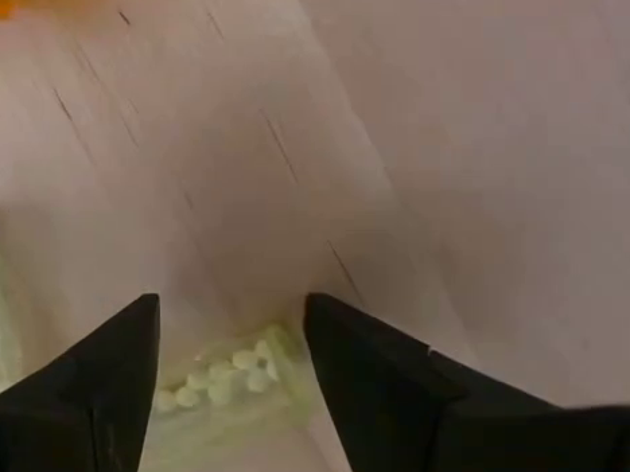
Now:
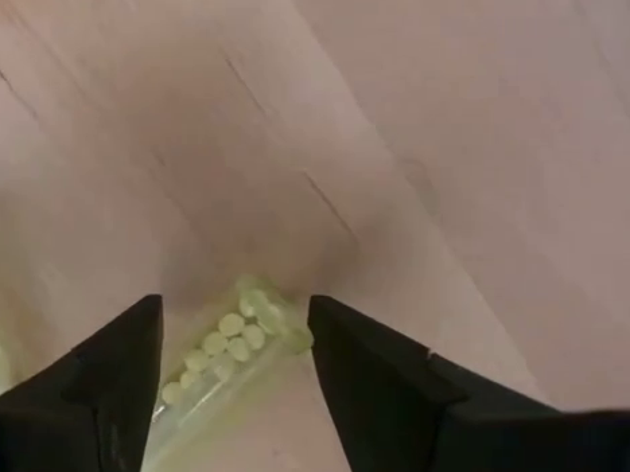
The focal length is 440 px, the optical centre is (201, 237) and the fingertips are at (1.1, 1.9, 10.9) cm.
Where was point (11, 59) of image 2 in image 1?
[74, 98]
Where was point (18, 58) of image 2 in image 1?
[80, 98]
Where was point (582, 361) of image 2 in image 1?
out of view
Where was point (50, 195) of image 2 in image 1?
[85, 218]
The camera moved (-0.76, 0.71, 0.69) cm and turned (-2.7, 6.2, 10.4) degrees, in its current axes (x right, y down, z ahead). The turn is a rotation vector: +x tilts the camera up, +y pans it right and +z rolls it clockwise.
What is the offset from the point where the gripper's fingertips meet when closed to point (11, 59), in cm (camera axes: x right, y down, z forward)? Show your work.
Match in image 1: (74, 98)
Lens distortion: small
Corrected for the turn = (74, 98) rotated by (2.7, -6.2, -10.4) degrees = (-8, 100)
Shift in y = 100 - 59 = 41 px
Pixels from centre = 100 - 237 = -137 px
Depth = (focal length × move down - pixels from centre × move ahead) / shift = (440 × 0.71 - (-137) × 0.69) / 41 = (312.4 - (-94.53)) / 41 = 406.93 / 41 = 9.9 cm
Right of the camera = (x - centre x) × depth / focal length = (11 - 201) × 9.9 / 440 = -4.3 cm
Down from the camera = (y - centre y) × depth / focal length = (59 - 237) × 9.9 / 440 = -4.0 cm
Offset = (right, down, depth) - fingertips = (-4.3, -4.0, 9.9) - (1.1, 1.9, 10.9) = (-5.4, -5.9, -1.0) cm
If I closed now, would that point be between the fingertips? no
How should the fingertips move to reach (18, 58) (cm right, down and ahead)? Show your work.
Match in image 1: (80, 98)
Lens distortion: small
Corrected for the turn = (80, 98) rotated by (2.7, -6.2, -10.4) degrees = (-2, 99)
Shift in y = 99 - 58 = 41 px
Pixels from centre = 99 - 237 = -138 px
Depth = (focal length × move down - pixels from centre × move ahead) / shift = (440 × 0.71 - (-138) × 0.69) / 41 = (312.4 - (-95.22)) / 41 = 407.62 / 41 = 9.9 cm
Right of the camera = (x - centre x) × depth / focal length = (18 - 201) × 9.9 / 440 = -4.1 cm
Down from the camera = (y - centre y) × depth / focal length = (58 - 237) × 9.9 / 440 = -4.0 cm
Offset = (right, down, depth) - fingertips = (-4.1, -4.0, 9.9) - (1.1, 1.9, 10.9) = (-5.2, -5.9, -1.0) cm
If I closed now, would that point be between the fingertips? no
